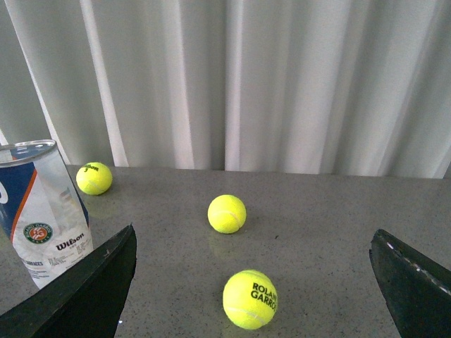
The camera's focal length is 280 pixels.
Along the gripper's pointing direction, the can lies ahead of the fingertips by 15.0 cm.
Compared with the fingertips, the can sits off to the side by 19.8 cm to the left.
